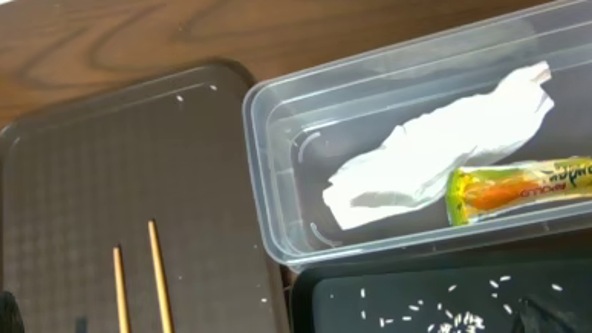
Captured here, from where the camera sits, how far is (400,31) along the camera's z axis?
0.454 m

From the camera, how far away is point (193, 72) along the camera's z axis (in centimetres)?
48.4

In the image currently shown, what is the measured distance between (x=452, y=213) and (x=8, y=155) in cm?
44.6

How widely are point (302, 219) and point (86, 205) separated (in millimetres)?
217

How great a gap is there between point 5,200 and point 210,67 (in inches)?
10.11

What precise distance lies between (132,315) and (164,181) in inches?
4.94

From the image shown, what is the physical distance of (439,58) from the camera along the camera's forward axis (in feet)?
1.299

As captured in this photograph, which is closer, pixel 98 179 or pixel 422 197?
pixel 422 197

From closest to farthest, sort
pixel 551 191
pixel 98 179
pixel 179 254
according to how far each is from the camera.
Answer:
pixel 551 191 → pixel 179 254 → pixel 98 179

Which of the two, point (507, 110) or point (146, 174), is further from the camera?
point (146, 174)

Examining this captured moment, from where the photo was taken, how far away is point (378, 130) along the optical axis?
17.00 inches

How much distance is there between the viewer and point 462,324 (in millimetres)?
385

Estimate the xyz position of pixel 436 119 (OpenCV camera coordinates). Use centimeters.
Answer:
(11.1, -3.7, 40.5)

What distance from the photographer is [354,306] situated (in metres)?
0.404

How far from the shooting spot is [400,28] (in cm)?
45.4

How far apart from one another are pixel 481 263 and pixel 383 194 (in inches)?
3.53

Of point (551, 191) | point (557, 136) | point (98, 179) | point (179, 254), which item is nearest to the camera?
point (551, 191)

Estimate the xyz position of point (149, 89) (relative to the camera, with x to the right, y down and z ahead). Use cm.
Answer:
(-14.8, -7.8, 49.0)

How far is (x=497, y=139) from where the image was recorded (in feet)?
1.301

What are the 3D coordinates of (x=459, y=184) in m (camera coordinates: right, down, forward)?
(0.124, 0.013, 0.388)

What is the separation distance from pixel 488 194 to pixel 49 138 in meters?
0.424

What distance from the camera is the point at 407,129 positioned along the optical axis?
0.407m
